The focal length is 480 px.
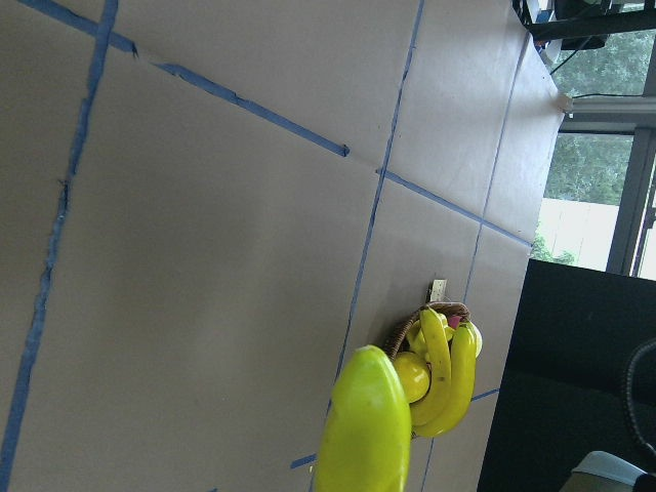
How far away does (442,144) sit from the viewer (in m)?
0.772

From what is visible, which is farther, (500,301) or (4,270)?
(500,301)

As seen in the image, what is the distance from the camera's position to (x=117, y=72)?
34.8 centimetres

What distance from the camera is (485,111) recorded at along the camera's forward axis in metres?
0.887

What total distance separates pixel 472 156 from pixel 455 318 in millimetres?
297

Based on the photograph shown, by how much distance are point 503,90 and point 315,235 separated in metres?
0.606

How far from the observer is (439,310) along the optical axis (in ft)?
2.641

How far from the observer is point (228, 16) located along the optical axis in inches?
16.30

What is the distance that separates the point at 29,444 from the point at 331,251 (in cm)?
35.9

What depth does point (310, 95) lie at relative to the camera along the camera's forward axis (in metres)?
0.512

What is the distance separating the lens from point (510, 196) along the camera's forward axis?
1.090 metres

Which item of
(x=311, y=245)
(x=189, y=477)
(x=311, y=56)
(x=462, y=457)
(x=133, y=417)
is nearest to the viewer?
(x=133, y=417)

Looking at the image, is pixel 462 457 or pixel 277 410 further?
pixel 462 457

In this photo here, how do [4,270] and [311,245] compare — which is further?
[311,245]

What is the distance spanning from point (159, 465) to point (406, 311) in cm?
45.3

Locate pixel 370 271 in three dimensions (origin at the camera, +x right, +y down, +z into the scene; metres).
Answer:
(0.059, 0.031, 0.669)

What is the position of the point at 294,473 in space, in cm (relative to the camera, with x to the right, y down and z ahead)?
(-4.3, 28.7, 61.0)

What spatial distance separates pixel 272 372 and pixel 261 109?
0.944ft

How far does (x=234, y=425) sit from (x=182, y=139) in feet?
0.987

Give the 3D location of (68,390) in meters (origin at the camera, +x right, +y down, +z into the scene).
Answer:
(-0.197, 0.107, 0.361)

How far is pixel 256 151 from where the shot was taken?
0.467 m

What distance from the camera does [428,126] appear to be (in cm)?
72.9

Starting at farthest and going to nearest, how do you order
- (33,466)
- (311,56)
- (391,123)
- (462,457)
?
(462,457), (391,123), (311,56), (33,466)
